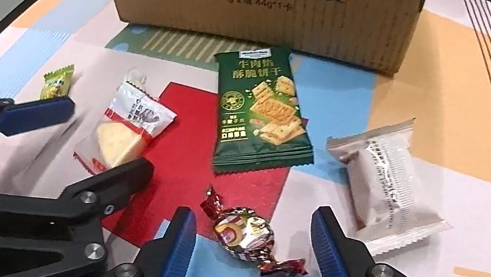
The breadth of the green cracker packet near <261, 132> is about 4.6 cm.
